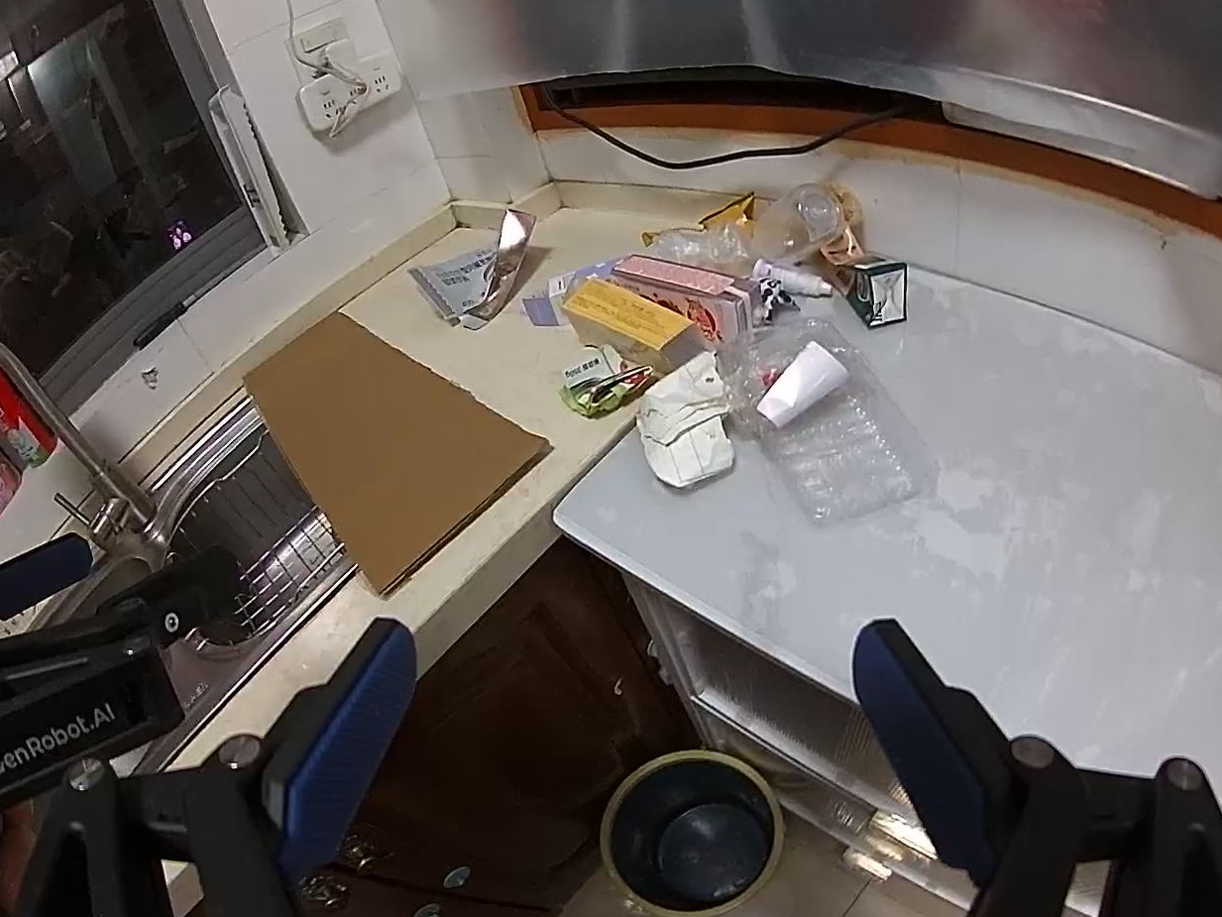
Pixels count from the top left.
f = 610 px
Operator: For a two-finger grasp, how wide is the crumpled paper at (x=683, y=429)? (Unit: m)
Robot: About 0.05 m across.
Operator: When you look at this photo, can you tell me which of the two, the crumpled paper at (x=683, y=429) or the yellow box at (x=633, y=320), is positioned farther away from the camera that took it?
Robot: The yellow box lies farther out.
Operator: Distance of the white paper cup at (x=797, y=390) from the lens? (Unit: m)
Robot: Roughly 0.36 m.
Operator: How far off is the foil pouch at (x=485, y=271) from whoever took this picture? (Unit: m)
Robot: About 0.65 m from the camera.
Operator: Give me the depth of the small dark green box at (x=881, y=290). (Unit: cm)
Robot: 43 cm, roughly.
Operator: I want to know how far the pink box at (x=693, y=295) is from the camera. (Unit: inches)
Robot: The camera is 18 in from the pink box at (x=693, y=295).
